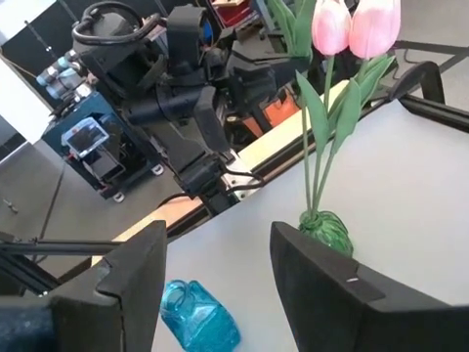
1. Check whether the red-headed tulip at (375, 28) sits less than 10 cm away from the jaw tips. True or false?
False.
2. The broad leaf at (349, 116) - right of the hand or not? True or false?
True.
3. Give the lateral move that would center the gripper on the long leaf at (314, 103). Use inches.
Right 4.0 in.
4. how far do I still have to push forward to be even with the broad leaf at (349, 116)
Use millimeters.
~179 mm.
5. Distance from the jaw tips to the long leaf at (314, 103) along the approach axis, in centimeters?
~19.7 cm.
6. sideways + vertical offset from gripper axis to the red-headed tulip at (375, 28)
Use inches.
Right 4.7 in, then up 3.0 in.
